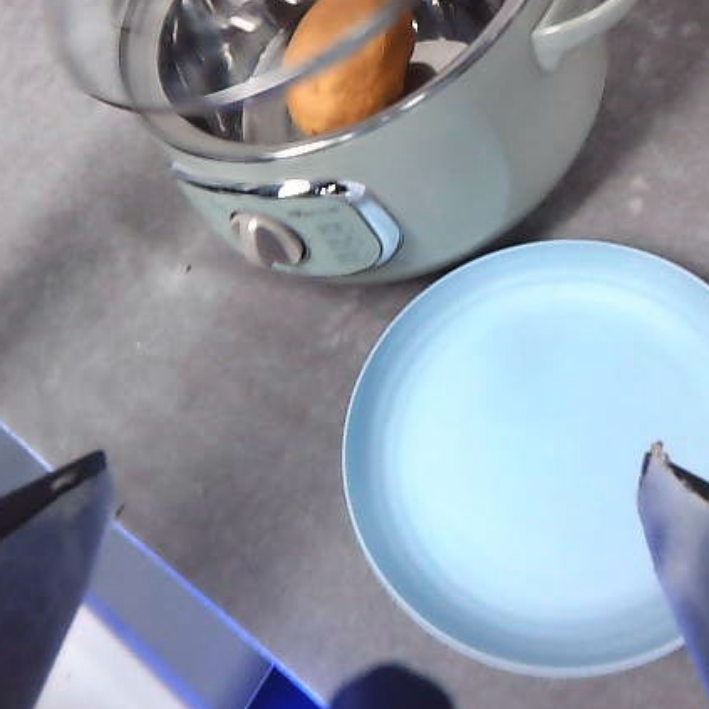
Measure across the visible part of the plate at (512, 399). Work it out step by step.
Physical span ≈ 20.1 cm
Edges: (425, 625), (696, 278)
Apparent span = √((696 − 425)² + (625 − 278)²) = 440 px
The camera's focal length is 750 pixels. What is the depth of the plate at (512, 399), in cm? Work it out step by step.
Depth = focal length × physical span / apparent span = 750 × 20.1 / 440 = 34.3 cm
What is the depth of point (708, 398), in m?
0.344
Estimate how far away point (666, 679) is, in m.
0.309
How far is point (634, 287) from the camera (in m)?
0.372
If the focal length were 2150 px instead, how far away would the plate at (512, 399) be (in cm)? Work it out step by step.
Depth = focal length × physical span / apparent span = 2150 × 20.1 / 440 = 98.2 cm
